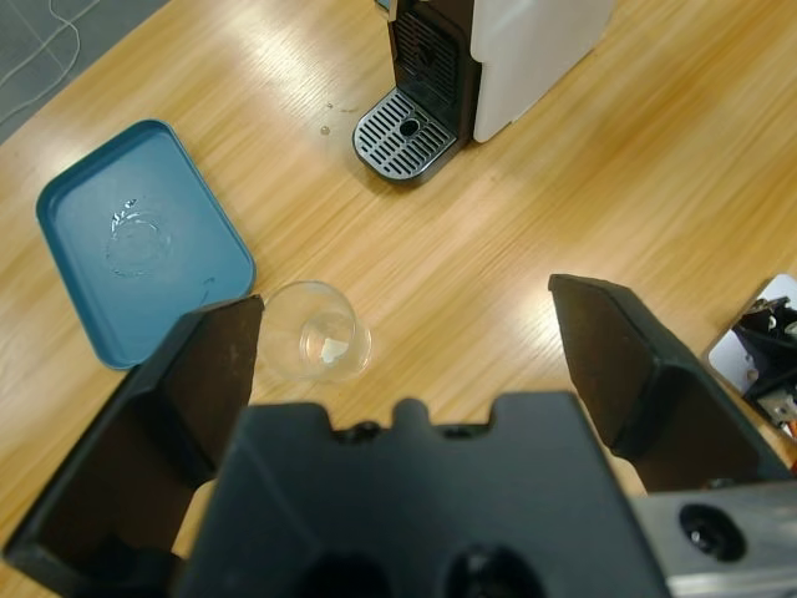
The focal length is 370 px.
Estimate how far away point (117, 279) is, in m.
0.368
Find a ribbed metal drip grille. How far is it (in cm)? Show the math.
Position in the image: (396, 155)
Endpoints: (372, 166), (426, 112)
Size in the image = √((426 − 372)² + (166 − 112)²) = 76 px
True size ≈ 7.3 cm
Depth = focal length × true size / size in the image = 370 × 7.3 / 76 = 35.5 cm
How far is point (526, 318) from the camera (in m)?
0.330
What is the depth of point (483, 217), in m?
0.352
